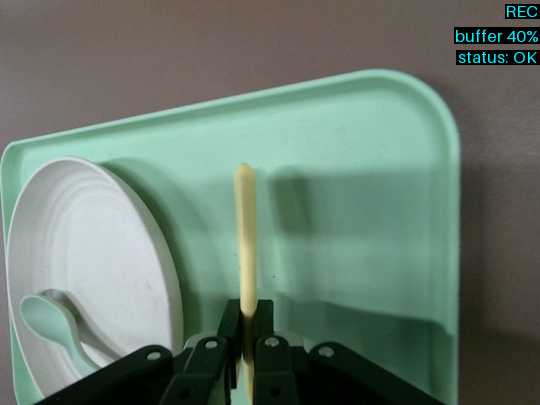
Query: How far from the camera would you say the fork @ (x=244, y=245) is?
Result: 138 mm.
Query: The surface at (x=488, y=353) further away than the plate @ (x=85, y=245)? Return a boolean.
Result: False
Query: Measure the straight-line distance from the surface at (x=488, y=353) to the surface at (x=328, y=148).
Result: 104 mm.
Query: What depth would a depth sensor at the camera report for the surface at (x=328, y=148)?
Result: 151 mm.
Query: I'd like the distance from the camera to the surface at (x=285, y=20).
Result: 161 mm.
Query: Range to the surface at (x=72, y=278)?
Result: 265 mm.
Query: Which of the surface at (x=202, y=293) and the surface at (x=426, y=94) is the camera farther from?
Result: The surface at (x=202, y=293).
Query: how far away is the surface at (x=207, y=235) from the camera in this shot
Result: 191 mm.
